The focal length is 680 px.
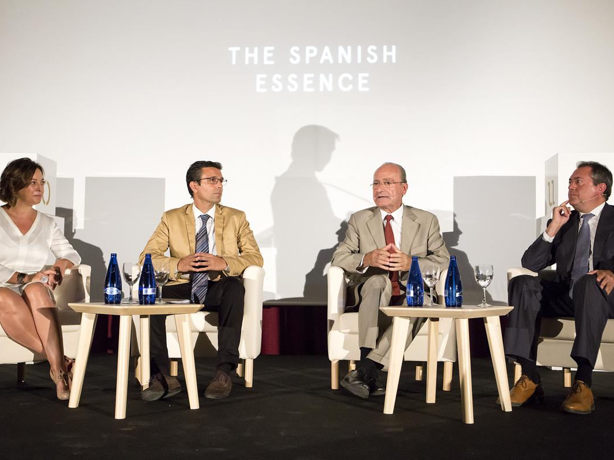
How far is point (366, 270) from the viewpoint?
3463 mm

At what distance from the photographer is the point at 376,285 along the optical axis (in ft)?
10.1

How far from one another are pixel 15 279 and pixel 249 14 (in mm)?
2476

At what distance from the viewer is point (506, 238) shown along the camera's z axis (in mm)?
4550

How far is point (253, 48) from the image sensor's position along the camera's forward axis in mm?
4713

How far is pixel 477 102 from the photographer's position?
4602 millimetres

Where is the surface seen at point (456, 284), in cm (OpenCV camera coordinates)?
(60, 22, 272)

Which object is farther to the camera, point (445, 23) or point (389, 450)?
point (445, 23)

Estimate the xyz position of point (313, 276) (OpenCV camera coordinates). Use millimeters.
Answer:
(44, 322, 4644)

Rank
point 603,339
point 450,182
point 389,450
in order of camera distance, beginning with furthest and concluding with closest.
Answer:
point 450,182 → point 603,339 → point 389,450

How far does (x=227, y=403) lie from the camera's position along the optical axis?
287 cm

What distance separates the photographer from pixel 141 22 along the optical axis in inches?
188

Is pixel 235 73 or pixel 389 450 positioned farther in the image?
pixel 235 73

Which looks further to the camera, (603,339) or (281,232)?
(281,232)

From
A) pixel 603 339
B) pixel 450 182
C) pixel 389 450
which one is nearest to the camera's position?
pixel 389 450

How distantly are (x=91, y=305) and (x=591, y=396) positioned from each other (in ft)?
6.63

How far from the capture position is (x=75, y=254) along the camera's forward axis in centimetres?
354

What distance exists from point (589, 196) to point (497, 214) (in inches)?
49.1

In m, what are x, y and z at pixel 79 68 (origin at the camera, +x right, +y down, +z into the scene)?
(-1.60, -1.14, 4.77)

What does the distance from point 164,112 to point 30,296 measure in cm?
201

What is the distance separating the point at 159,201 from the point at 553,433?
10.3 ft

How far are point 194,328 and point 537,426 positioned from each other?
162 cm

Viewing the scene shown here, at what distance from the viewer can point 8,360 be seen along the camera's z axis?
3.12 metres
